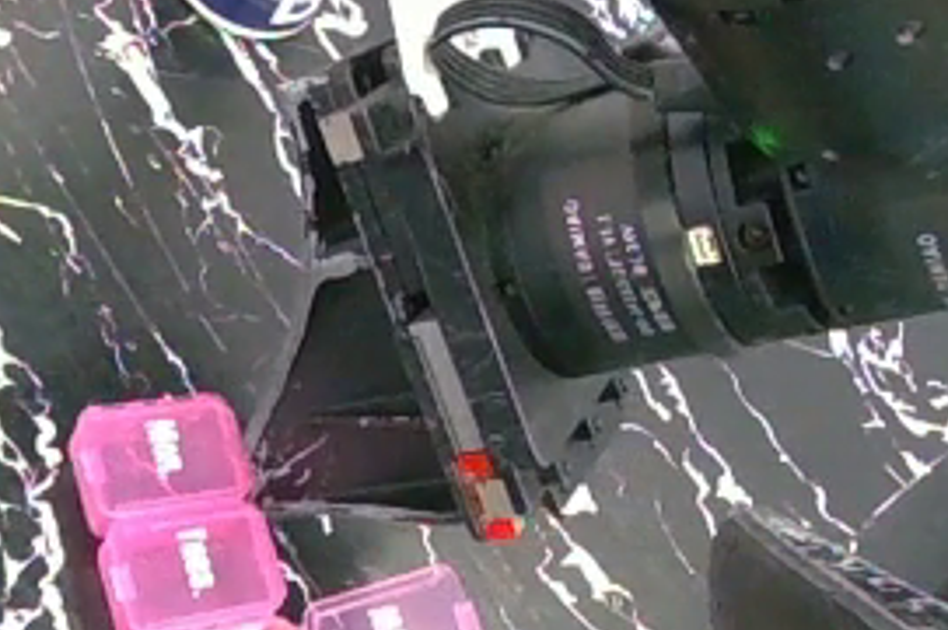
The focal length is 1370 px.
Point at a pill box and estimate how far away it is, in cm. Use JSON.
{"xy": [159, 456], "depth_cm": 32.1}
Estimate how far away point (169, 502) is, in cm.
31.8
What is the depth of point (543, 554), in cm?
38.2
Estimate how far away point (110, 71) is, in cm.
39.9
